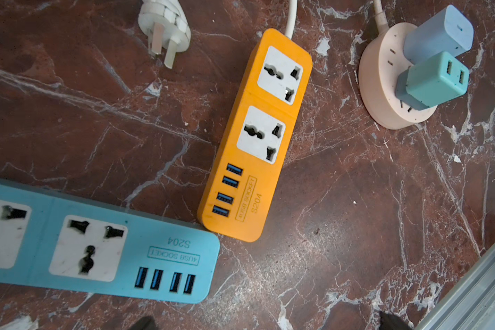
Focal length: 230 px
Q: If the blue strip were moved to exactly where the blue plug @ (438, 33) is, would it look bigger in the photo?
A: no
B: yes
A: A
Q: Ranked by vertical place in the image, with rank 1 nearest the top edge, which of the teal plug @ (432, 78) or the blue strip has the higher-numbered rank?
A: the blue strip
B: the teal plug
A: A
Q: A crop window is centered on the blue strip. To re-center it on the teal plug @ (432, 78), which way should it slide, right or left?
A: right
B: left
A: A
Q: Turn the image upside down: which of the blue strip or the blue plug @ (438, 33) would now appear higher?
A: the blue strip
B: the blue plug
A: A
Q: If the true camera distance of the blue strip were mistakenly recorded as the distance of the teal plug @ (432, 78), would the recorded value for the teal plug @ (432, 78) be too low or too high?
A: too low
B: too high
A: A
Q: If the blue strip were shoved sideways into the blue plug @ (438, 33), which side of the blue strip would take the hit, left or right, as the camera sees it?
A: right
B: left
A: A
